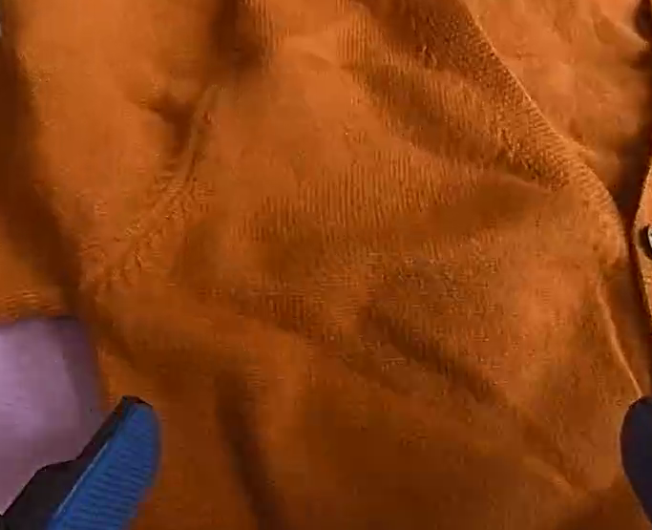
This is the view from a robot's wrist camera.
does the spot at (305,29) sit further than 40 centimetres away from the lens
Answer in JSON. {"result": false}
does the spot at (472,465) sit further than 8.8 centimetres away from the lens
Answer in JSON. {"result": true}
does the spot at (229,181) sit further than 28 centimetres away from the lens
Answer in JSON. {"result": false}
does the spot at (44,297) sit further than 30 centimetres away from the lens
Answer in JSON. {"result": false}
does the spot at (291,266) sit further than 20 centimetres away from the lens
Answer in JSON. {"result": false}
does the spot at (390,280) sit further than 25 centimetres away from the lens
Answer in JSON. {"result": false}
